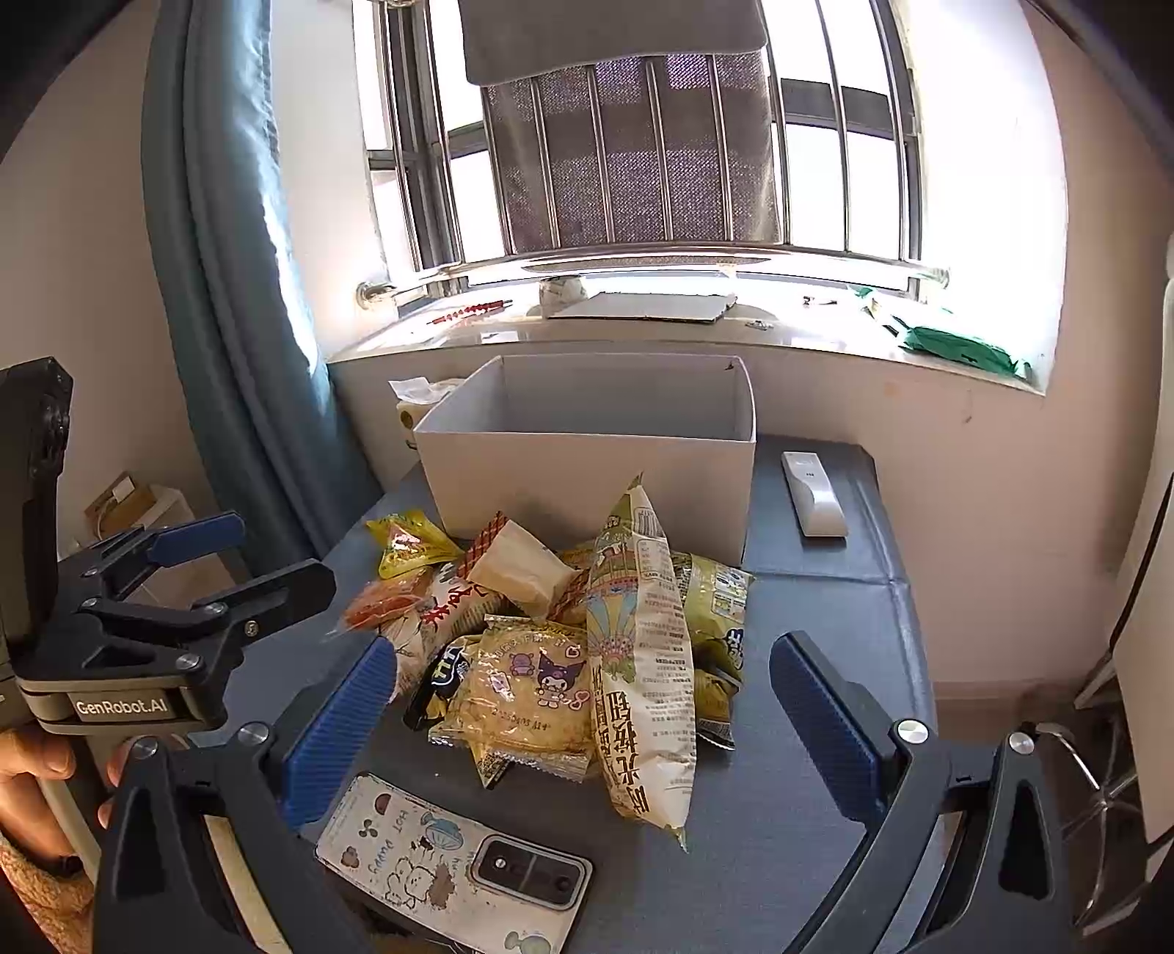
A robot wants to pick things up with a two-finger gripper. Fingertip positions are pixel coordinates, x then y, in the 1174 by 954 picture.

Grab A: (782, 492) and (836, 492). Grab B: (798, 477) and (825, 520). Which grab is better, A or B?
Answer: A

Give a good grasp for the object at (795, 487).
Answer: [[776, 498], [843, 497]]

